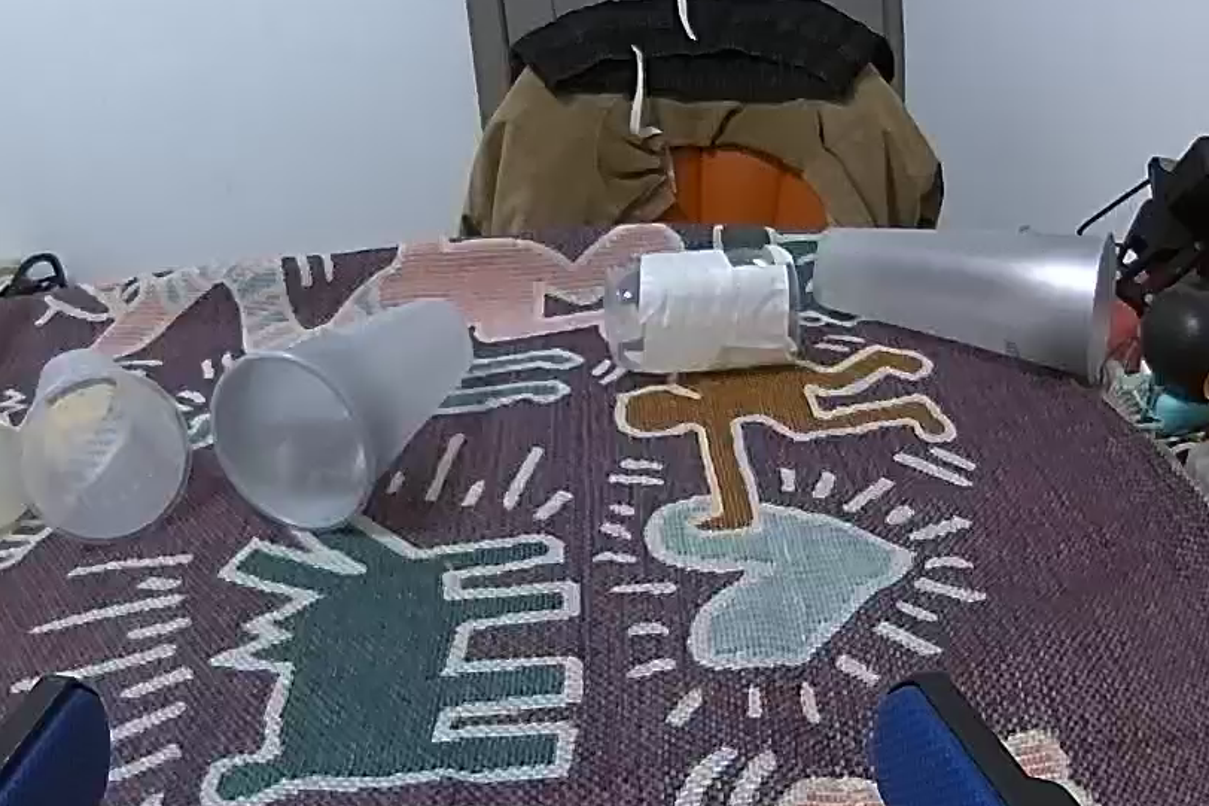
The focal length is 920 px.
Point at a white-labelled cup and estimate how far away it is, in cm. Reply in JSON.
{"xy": [706, 309], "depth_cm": 47.3}
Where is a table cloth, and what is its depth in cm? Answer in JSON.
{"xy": [475, 738], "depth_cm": 29.5}
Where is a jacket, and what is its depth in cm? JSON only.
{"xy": [699, 112], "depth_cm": 110.3}
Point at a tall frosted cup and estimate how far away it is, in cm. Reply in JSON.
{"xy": [981, 298], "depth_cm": 46.4}
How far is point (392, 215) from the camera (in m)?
1.900
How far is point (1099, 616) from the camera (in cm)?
28.2
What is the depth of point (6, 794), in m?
0.081
